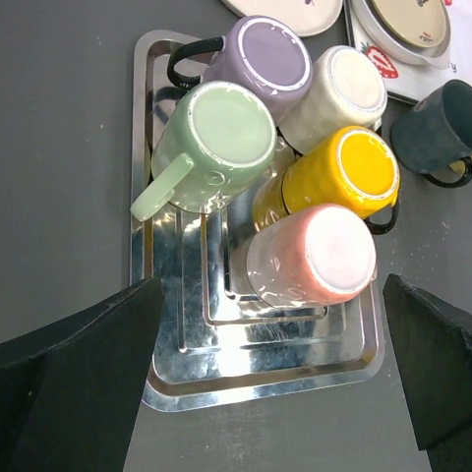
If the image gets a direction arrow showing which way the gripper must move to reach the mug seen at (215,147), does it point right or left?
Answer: left
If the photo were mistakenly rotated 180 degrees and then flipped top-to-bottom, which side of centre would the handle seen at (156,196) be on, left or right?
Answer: right
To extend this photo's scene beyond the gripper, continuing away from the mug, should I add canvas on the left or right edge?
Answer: right
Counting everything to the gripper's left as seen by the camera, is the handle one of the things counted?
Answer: yes
